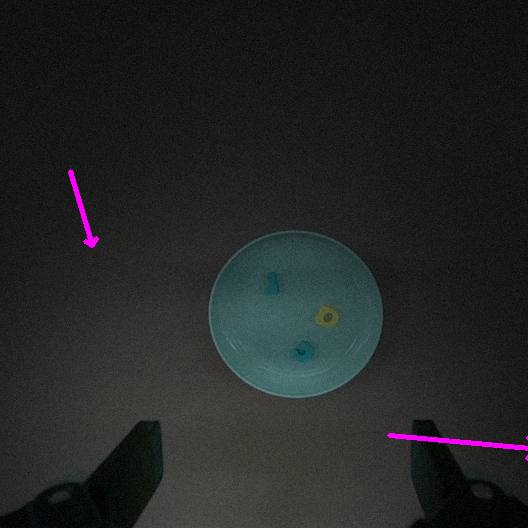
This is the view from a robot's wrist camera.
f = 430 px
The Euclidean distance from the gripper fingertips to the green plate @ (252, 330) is 35 cm.
